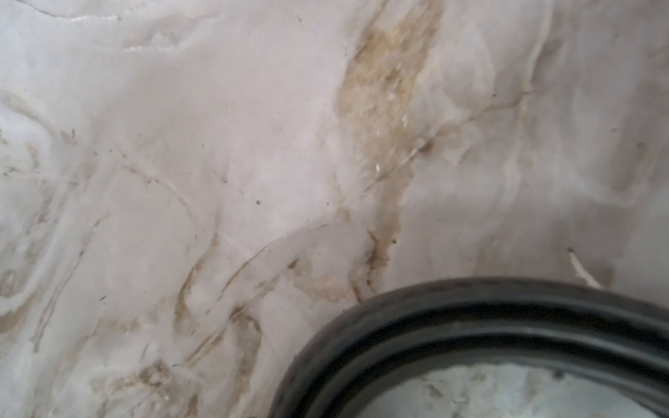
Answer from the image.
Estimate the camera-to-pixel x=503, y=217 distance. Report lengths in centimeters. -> About 9.3 centimeters from the camera.
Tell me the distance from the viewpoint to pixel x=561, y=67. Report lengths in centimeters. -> I'd say 9.7 centimeters.
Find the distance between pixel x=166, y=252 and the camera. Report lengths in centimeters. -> Around 10.2 centimeters.
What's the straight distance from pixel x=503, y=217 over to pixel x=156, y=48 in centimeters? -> That's roughly 11.4 centimeters.
